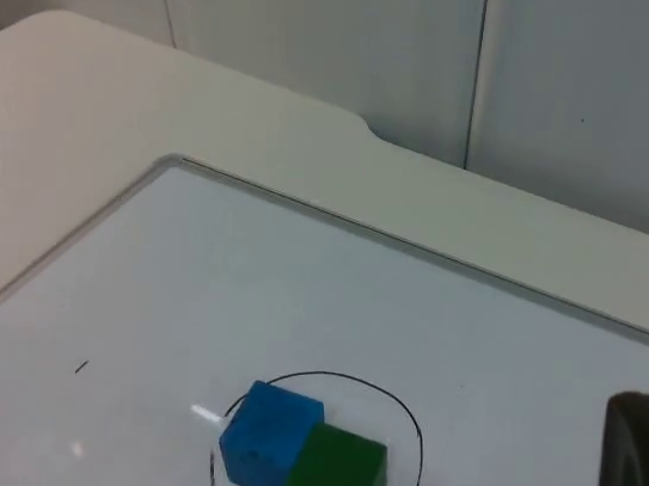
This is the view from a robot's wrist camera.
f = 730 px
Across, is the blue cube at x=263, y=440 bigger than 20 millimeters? yes
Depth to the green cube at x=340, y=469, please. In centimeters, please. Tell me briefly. The green cube at x=340, y=469 sits 43.5 centimeters from the camera.
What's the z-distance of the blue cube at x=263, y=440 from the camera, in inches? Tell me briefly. In this image, the depth of the blue cube at x=263, y=440 is roughly 17.6 inches.
